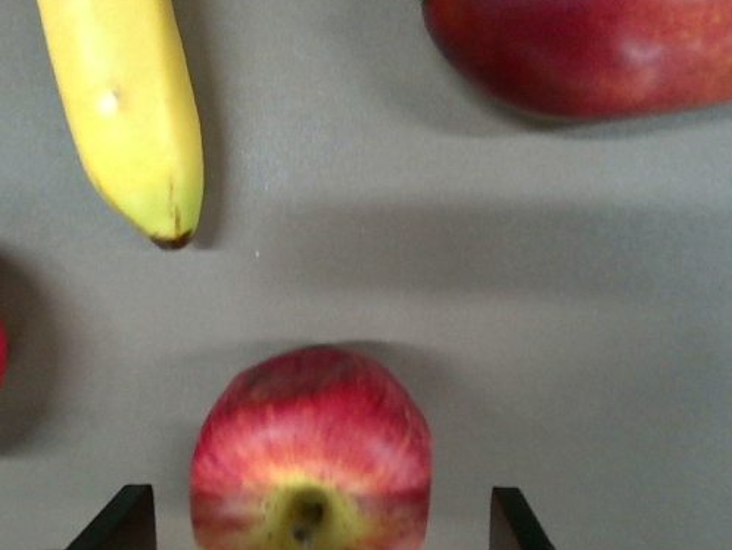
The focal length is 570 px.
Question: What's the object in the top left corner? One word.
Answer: Banana

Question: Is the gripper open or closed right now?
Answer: Open, jaws apart

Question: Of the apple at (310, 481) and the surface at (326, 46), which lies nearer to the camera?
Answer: the apple at (310, 481)

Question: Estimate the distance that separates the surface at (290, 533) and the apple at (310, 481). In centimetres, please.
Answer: 1.5 centimeters

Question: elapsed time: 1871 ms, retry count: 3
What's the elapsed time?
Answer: 1871 ms

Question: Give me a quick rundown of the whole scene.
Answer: Several pieces of fruit are spread out on a plain grey surface. There's a yellow banana at the top left, a large red fruit at the top right, a red apple at the bottom and a sliver of something red at the left edge. Two dark gripper fingertips show at the bottom.

